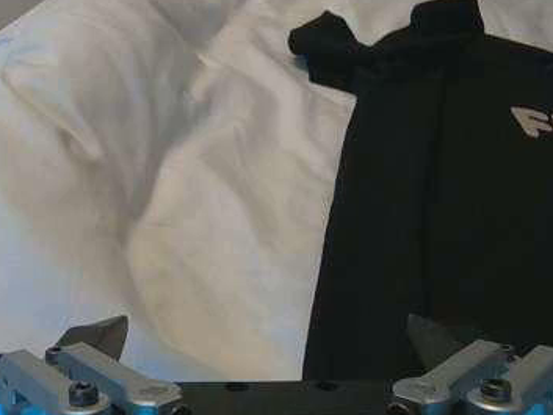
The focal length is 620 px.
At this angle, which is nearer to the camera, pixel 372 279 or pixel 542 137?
pixel 372 279

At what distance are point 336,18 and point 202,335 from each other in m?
0.394

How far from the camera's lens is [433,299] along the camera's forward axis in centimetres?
34.8

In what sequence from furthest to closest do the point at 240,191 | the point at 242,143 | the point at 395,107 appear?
the point at 395,107
the point at 242,143
the point at 240,191

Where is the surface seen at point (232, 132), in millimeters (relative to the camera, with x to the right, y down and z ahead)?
(-31, -53, 430)

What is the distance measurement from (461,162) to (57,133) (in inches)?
11.47

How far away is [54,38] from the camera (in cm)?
37.9

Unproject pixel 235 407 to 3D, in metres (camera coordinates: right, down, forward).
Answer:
(-0.009, 0.046, 0.143)

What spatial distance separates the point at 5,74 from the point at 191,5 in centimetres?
24.4

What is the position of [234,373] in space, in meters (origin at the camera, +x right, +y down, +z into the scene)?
(-0.020, 0.075, 0.283)

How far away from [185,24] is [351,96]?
152mm

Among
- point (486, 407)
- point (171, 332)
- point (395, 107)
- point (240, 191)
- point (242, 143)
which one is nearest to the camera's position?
point (486, 407)

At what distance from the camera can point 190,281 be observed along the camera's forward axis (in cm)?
31.8

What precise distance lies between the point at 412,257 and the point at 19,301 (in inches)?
8.51

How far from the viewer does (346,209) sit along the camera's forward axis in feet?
1.257

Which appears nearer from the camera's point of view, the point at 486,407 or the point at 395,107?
the point at 486,407

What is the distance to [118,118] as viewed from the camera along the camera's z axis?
1.178 ft

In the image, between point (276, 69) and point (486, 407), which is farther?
point (276, 69)

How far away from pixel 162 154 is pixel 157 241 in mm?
73

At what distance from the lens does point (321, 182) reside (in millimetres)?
418

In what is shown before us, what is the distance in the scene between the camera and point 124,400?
13.5 cm

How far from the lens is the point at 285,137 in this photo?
1.478 ft

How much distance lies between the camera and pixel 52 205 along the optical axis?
27.8 centimetres
